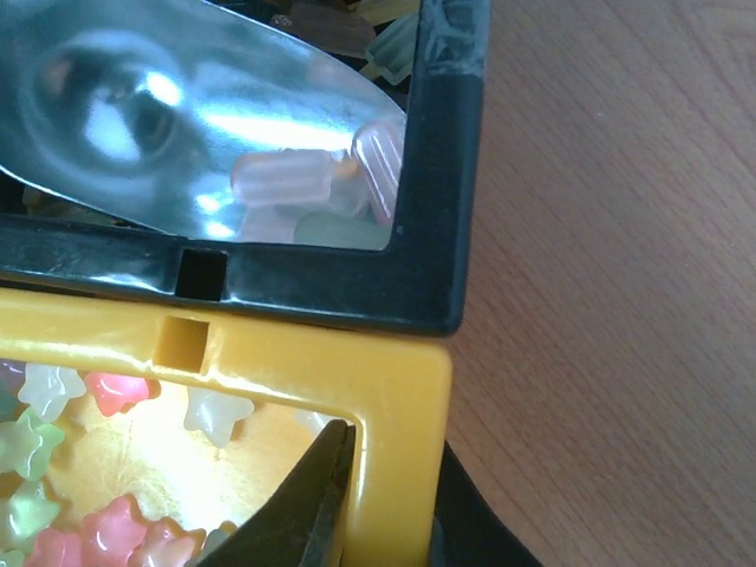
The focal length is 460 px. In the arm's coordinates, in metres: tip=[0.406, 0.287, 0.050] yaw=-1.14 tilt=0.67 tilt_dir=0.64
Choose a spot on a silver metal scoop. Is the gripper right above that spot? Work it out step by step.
Silver metal scoop: pixel (135, 100)
Where the gripper would land: (383, 446)
Gap right in the picture ≈ -0.067 m
Gap up in the picture ≈ 0.085 m
Picture right, in the arm's axes = (cos(yaw), sin(yaw)) = (cos(-1.14), sin(-1.14)) = (0.418, -0.909)
Picture up, in the arm's axes = (-sin(yaw), cos(yaw)) = (0.909, 0.418)
Move = gap right * picture right + gap up * picture up = -0.067 * (0.418, -0.909) + 0.085 * (0.909, 0.418) = (0.049, 0.096) m
Goal = tip + move = (0.406, 0.287) + (0.049, 0.096) = (0.455, 0.383) m
Length of the move = sqrt(0.049^2 + 0.096^2) = 0.108 m
Lined up (within 0.02 m)? 0.108 >= 0.02, so no
